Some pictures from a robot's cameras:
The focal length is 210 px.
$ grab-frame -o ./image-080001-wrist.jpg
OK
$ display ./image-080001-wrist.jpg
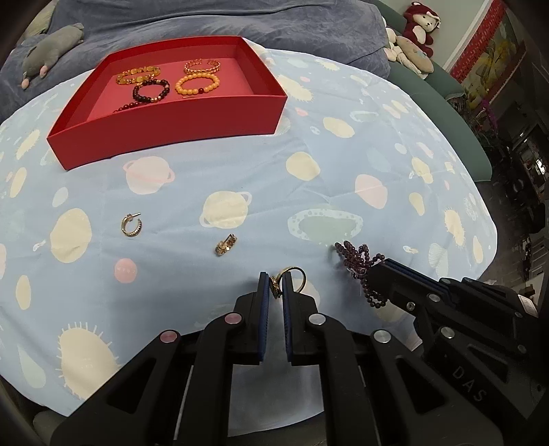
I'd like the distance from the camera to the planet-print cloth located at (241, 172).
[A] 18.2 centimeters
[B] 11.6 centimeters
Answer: A
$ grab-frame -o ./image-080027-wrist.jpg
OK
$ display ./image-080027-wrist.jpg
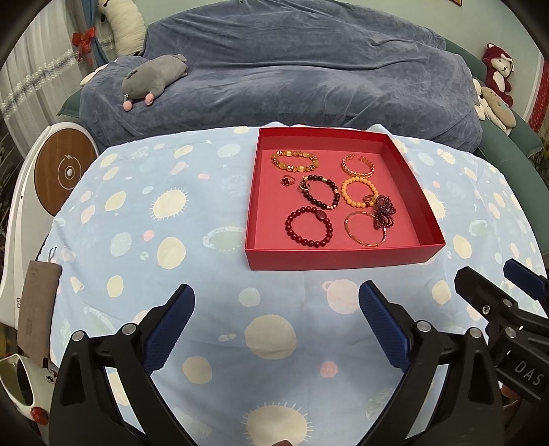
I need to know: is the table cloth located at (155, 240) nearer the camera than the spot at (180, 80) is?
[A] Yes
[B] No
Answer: A
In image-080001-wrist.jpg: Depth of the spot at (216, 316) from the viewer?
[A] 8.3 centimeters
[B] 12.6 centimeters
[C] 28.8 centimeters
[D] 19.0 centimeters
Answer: B
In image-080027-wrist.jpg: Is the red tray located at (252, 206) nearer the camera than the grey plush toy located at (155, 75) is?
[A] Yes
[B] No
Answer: A
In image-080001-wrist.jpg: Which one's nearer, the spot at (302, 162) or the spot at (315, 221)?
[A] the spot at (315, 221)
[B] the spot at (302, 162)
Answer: A
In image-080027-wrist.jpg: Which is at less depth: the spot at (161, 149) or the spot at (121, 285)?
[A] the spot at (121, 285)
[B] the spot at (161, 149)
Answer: A
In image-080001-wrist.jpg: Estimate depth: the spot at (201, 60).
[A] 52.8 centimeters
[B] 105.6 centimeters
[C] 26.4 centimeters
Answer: C
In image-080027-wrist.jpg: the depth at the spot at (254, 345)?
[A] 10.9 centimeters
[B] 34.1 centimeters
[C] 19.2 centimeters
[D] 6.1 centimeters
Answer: C
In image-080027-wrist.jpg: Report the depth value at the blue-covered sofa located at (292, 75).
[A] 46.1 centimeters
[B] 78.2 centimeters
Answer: B
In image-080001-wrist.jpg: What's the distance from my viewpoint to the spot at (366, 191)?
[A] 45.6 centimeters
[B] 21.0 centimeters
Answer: B
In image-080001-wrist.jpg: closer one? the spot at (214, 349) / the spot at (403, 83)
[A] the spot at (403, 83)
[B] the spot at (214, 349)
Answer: B
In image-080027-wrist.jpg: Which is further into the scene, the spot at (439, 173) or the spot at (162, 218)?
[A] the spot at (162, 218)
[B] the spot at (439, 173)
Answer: B
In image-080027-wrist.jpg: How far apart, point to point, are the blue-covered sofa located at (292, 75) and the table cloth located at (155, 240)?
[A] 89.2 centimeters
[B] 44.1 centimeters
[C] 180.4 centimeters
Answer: A
